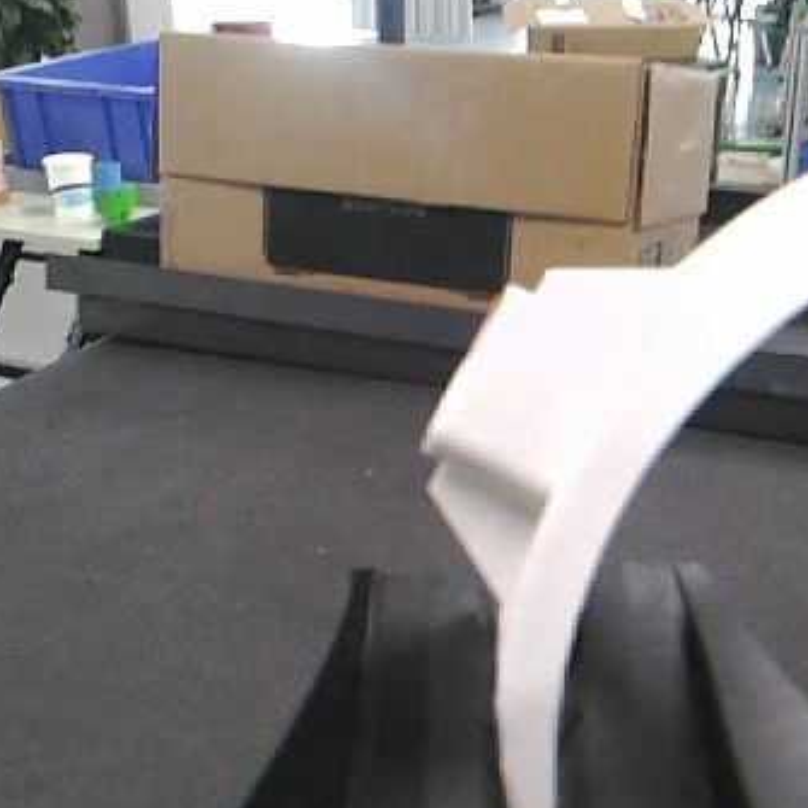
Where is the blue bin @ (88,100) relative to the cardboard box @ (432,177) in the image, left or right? left
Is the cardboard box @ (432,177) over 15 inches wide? no
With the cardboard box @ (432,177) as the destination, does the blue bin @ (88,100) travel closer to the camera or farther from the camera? closer
